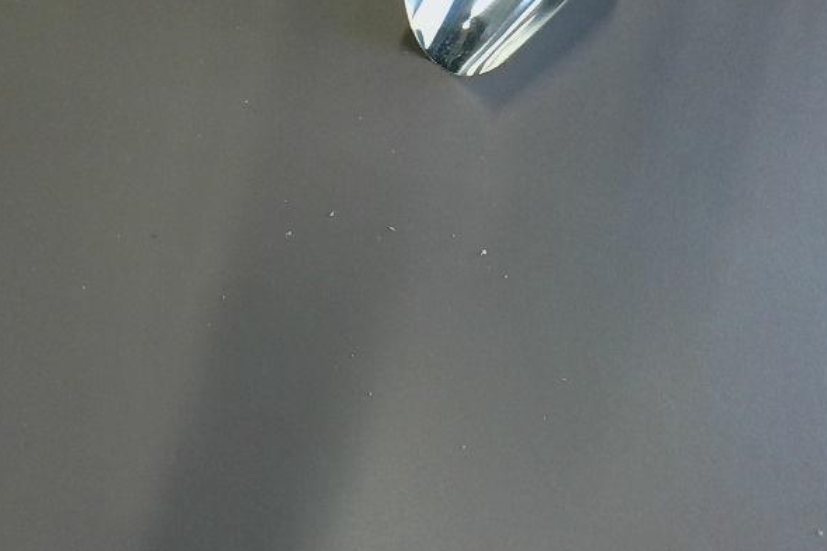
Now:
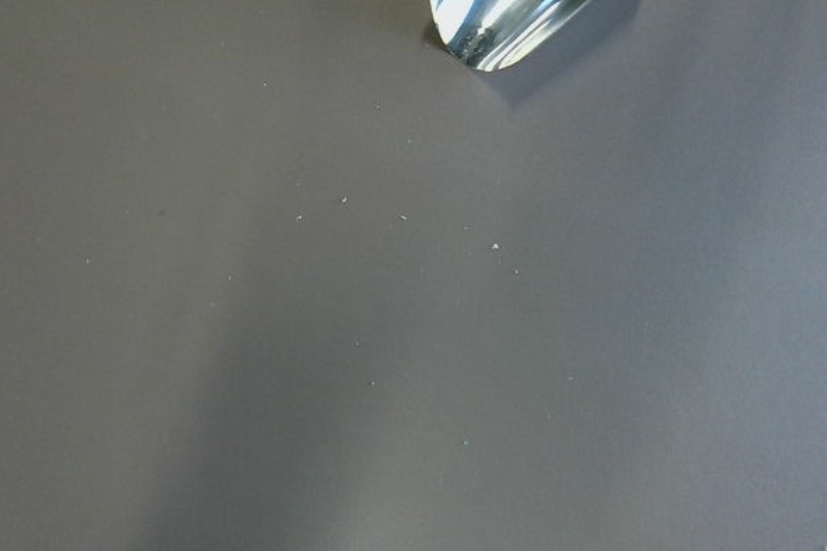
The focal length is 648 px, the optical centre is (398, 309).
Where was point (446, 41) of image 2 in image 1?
[425, 47]
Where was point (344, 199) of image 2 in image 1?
[331, 213]
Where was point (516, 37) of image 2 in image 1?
[497, 39]
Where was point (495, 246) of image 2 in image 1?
[484, 251]
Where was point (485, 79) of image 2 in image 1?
[466, 84]
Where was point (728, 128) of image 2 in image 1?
[711, 121]
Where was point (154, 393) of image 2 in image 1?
[158, 413]
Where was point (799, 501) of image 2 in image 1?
[792, 488]
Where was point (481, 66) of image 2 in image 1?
[462, 71]
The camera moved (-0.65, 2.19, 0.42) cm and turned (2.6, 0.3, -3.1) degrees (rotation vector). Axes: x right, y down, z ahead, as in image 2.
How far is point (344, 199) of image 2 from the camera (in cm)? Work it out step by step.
Same point in image 1: (331, 213)
Lens distortion: small
With the camera's turn undone = (331, 213) rotated by (-2.6, -0.3, 3.1) degrees = (332, 239)
Parallax in y = 239 − 199 = 40 px
Pixels from centre = 239 − 309 = -70 px
Depth = (focal length × move down − pixels from centre × move ahead) ÷ parallax = (648 × 2.19 − (-70) × 0.42) ÷ 40 = (1419.12 − (-29.4)) ÷ 40 = 1448.52 ÷ 40 = 36.2 cm
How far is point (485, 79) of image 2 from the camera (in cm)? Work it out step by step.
Same point in image 1: (466, 84)
Lens distortion: small
With the camera's turn undone = (466, 84) rotated by (-2.6, -0.3, 3.1) degrees = (473, 120)
Parallax in y = 120 − 79 = 41 px
Pixels from centre = 120 − 309 = -189 px
Depth = (focal length × move down − pixels from centre × move ahead) ÷ parallax = (648 × 2.19 − (-189) × 0.42) ÷ 41 = (1419.12 − (-79.38)) ÷ 41 = 1498.5 ÷ 41 = 36.5 cm
